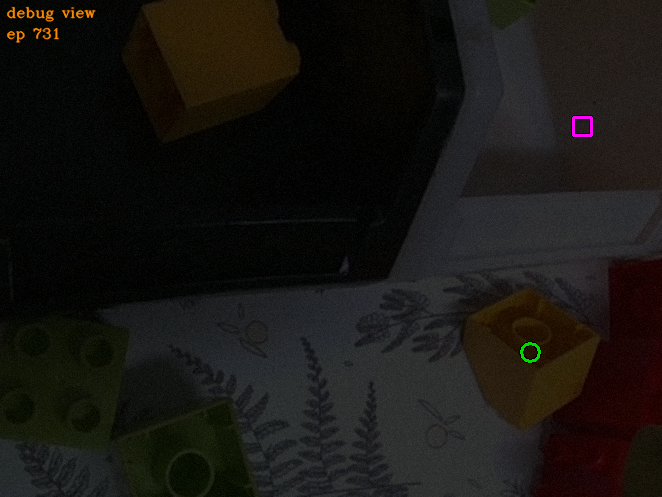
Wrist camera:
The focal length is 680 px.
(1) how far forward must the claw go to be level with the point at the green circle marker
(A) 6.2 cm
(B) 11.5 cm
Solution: (B)
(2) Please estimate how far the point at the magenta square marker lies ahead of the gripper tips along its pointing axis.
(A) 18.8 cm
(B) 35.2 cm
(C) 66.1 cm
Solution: (A)
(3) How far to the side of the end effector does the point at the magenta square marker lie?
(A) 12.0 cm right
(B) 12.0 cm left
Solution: (A)
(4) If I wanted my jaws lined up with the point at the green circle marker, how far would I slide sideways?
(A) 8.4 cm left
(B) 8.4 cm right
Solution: (B)
